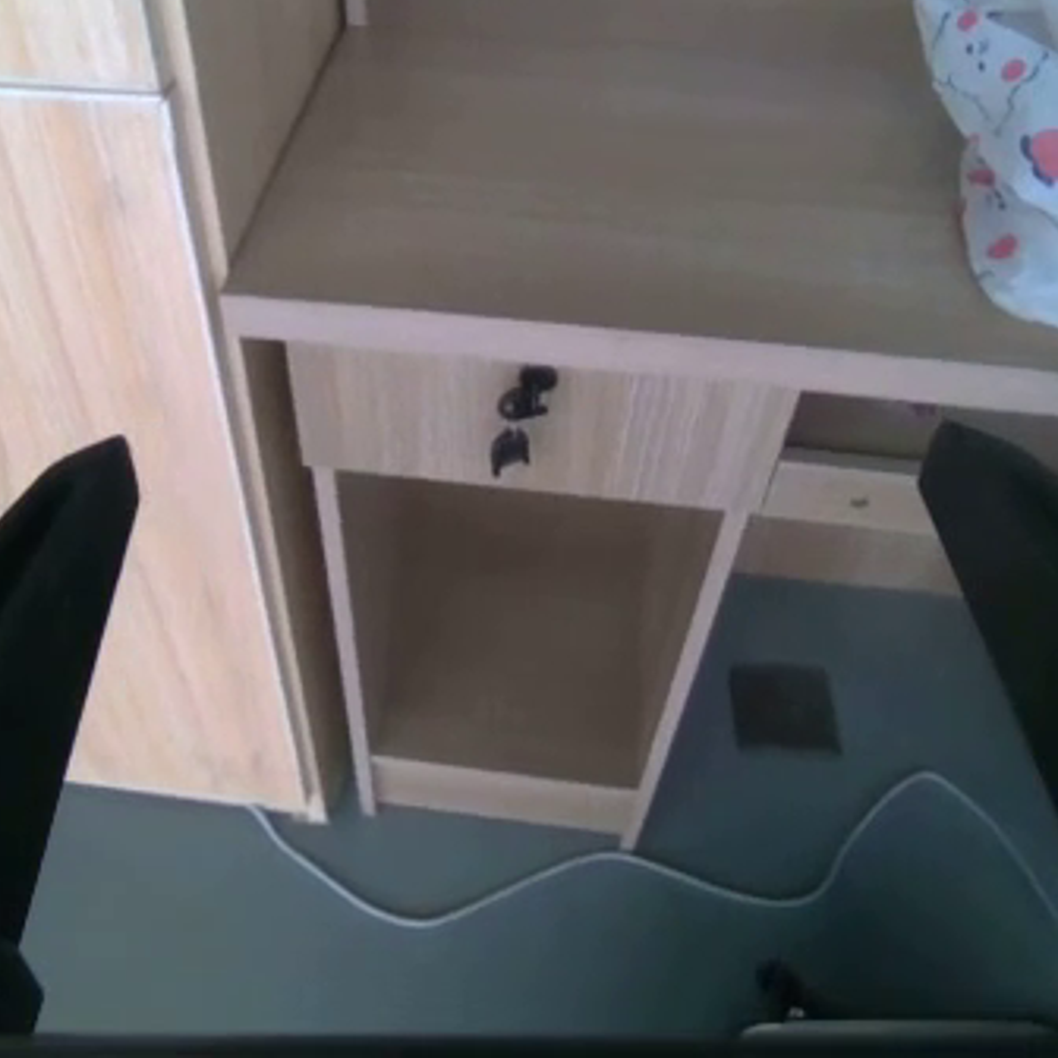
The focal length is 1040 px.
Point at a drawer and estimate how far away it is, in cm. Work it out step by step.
Pixel: (640, 439)
Edges: (298, 408), (775, 450)
Size in pixels = √((775 - 298)² + (450 - 408)²) = 479 px
Physical size ≈ 28.8 cm
Depth = focal length × physical size / size in pixels = 1040 × 28.8 / 479 = 62.5 cm
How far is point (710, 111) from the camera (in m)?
0.695
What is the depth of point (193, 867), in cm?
106.2
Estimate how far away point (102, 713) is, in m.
0.920
